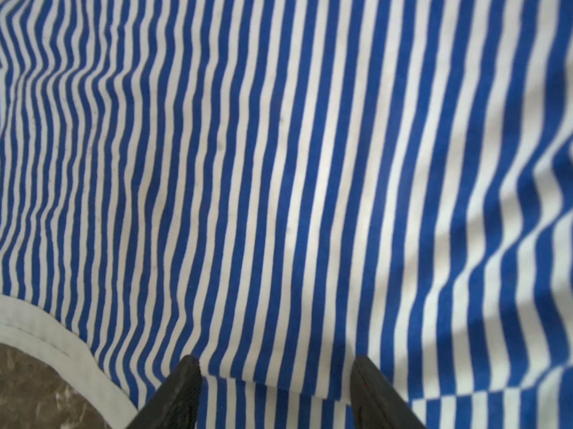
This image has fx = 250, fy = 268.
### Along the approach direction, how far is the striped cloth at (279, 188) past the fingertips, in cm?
4.1 centimetres

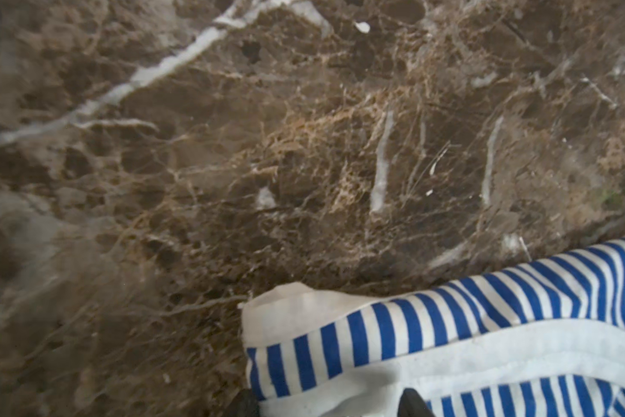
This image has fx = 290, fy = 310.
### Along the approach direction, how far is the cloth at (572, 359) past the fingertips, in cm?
2.1 centimetres

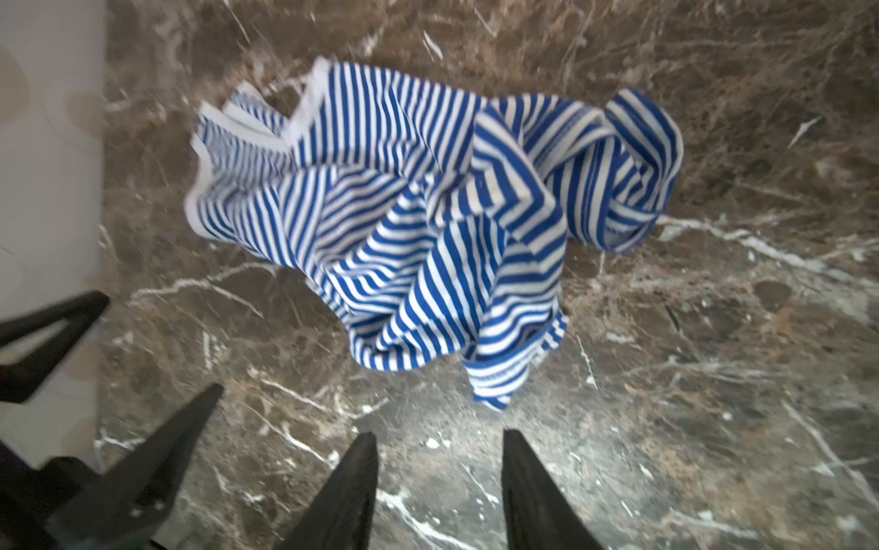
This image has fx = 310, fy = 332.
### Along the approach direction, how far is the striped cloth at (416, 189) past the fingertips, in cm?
9.2 centimetres

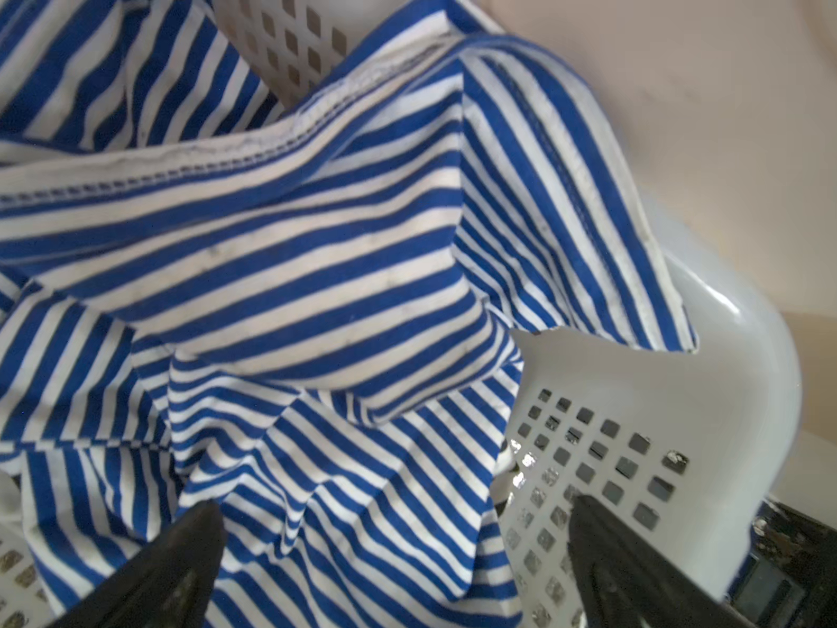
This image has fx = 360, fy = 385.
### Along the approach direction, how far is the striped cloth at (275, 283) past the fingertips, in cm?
1.7 centimetres

